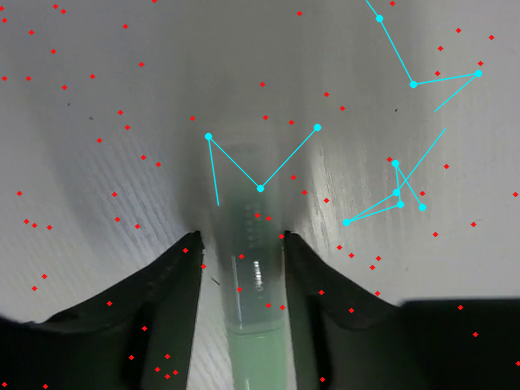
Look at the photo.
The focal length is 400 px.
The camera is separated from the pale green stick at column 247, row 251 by 14.2 cm.
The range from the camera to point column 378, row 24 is 12.0 cm.
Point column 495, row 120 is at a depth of 13.6 cm.
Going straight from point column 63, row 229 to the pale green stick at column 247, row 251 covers 6.9 cm.
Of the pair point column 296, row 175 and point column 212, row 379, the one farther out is point column 212, row 379.
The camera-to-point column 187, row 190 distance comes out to 14.1 cm.
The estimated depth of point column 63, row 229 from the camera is 14.5 cm.
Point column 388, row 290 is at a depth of 16.9 cm.
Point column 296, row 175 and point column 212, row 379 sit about 11.1 cm from each other.
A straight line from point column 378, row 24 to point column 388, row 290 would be 10.7 cm long.
